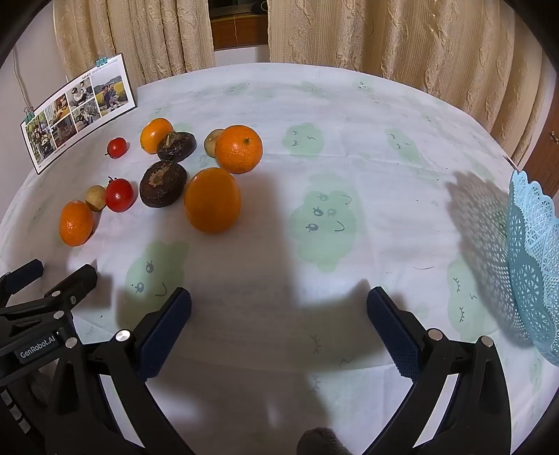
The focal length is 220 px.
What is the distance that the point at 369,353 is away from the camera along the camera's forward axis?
93mm

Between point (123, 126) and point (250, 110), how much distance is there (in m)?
0.236

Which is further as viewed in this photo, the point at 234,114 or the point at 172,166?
the point at 234,114

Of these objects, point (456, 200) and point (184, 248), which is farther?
point (456, 200)

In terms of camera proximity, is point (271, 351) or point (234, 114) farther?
point (234, 114)

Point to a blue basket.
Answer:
(532, 266)

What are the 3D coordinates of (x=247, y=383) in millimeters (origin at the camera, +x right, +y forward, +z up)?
(-15, 87, -77)

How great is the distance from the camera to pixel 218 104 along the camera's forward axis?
10.82 inches

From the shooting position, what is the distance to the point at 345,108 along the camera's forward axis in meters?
0.261

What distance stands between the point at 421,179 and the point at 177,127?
0.967ft

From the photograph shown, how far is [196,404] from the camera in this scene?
77 mm

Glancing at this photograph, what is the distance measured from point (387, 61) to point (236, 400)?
716 millimetres

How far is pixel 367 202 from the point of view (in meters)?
0.154

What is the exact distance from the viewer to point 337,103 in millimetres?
273

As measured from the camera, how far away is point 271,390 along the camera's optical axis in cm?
8.5

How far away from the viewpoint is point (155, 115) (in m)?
0.279

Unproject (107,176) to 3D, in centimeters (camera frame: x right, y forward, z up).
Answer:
(-20.0, 18.8, 6.2)

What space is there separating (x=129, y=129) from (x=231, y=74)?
0.220 meters

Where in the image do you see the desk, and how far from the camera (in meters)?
[349, 147], 0.199 meters
